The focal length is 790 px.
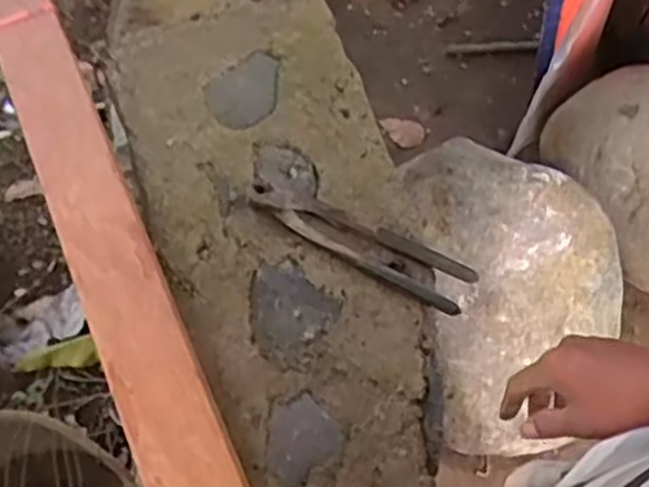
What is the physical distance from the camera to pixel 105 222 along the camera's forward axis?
0.673 m

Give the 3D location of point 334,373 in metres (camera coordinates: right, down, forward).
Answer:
(0.009, 0.111, 0.671)

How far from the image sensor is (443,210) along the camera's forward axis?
1.105 meters

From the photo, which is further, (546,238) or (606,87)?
(606,87)

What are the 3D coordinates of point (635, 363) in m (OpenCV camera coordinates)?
(0.229, 0.088, 0.571)

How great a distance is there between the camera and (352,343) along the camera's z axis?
679 mm

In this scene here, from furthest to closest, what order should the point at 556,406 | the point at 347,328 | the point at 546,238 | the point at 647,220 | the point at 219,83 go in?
the point at 647,220 > the point at 546,238 > the point at 219,83 > the point at 347,328 > the point at 556,406

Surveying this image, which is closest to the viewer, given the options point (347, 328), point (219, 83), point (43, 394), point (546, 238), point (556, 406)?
point (556, 406)

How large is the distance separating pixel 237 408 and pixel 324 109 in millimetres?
310

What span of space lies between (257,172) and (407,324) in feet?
0.674

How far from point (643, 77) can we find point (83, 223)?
3.195ft

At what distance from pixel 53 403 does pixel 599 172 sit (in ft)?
3.526

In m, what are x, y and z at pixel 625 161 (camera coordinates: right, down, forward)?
(0.493, -0.135, 1.270)

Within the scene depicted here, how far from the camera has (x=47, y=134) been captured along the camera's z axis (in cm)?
71.8

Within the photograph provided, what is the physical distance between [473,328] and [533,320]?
0.087 m

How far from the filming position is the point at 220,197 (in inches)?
29.29

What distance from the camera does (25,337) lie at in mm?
1632

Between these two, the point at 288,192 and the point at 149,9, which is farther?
the point at 149,9

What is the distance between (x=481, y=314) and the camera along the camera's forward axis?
1121mm

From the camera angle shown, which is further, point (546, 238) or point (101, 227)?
point (546, 238)

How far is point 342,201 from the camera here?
0.749 metres

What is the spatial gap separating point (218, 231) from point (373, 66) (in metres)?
1.160

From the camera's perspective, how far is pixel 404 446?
2.089 feet
